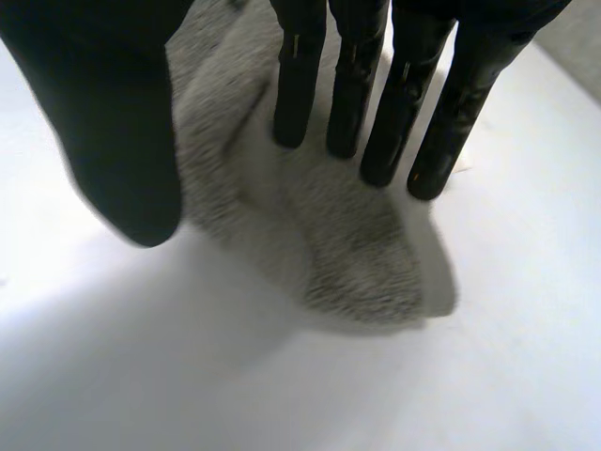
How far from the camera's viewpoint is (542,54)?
0.562 meters

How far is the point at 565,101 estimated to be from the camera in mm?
503

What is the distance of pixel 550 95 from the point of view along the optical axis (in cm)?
49.7

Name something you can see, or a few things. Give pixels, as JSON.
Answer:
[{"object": "table", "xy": [140, 376]}]
